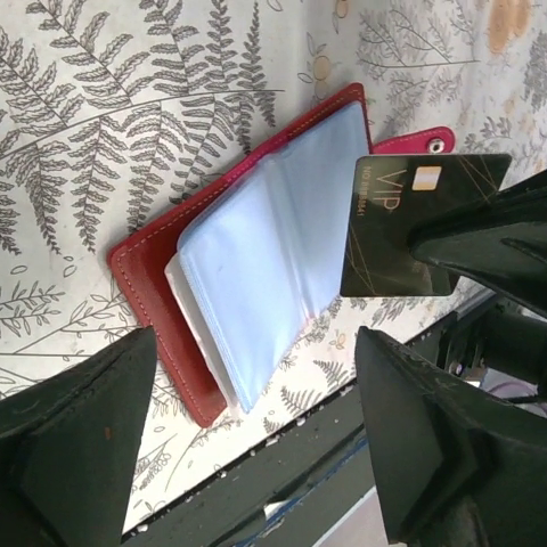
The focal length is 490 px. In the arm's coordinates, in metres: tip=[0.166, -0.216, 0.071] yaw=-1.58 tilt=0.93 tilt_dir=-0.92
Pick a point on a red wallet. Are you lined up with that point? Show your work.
Red wallet: at (139, 256)
Going straight down, the gripper lands at: (146, 290)
Offset right in the picture ≈ -0.002 m
Offset up in the picture ≈ 0.014 m
Picture right, in the arm's axes = (cos(yaw), sin(yaw)) = (cos(-1.58), sin(-1.58)) = (-0.009, -1.000)
Picture up, in the arm's axes = (-sin(yaw), cos(yaw)) = (1.000, -0.009)
Move = offset right × picture right + offset up × picture up = -0.002 × (-0.009, -1.000) + 0.014 × (1.000, -0.009) = (0.014, 0.002) m
Target = tip + move = (0.166, -0.216) + (0.014, 0.002) = (0.180, -0.214) m
Distance to move = √(0.014² + 0.002²) = 0.014 m
Lined up (within 0.02 m)? 0.014 < 0.02, so yes
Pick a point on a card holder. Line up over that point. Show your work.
Card holder: at (263, 242)
Going straight down, the gripper lands at: (146, 290)
Offset right in the picture ≈ 0.054 m
Offset up in the picture ≈ 0.010 m
Picture right, in the arm's axes = (cos(yaw), sin(yaw)) = (cos(-1.58), sin(-1.58)) = (-0.009, -1.000)
Picture up, in the arm's axes = (-sin(yaw), cos(yaw)) = (1.000, -0.009)
Move = offset right × picture right + offset up × picture up = 0.054 × (-0.009, -1.000) + 0.010 × (1.000, -0.009) = (0.010, -0.054) m
Target = tip + move = (0.166, -0.216) + (0.010, -0.054) = (0.176, -0.270) m
Distance to move = √(0.010² + (-0.054)²) = 0.055 m
Lined up before the move (within 0.02 m)? 0.055 ≥ 0.02, so no
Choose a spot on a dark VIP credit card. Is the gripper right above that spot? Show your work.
Dark VIP credit card: at (411, 188)
Going straight down, the gripper lands at: (146, 290)
Offset right in the picture ≈ 0.075 m
Offset up in the picture ≈ 0.038 m
Picture right, in the arm's axes = (cos(yaw), sin(yaw)) = (cos(-1.58), sin(-1.58)) = (-0.009, -1.000)
Picture up, in the arm's axes = (-sin(yaw), cos(yaw)) = (1.000, -0.009)
Move = offset right × picture right + offset up × picture up = 0.075 × (-0.009, -1.000) + 0.038 × (1.000, -0.009) = (0.037, -0.075) m
Target = tip + move = (0.166, -0.216) + (0.037, -0.075) = (0.203, -0.291) m
Distance to move = √(0.037² + (-0.075)²) = 0.084 m
Lined up (within 0.02 m)? 0.084 ≥ 0.02, so no
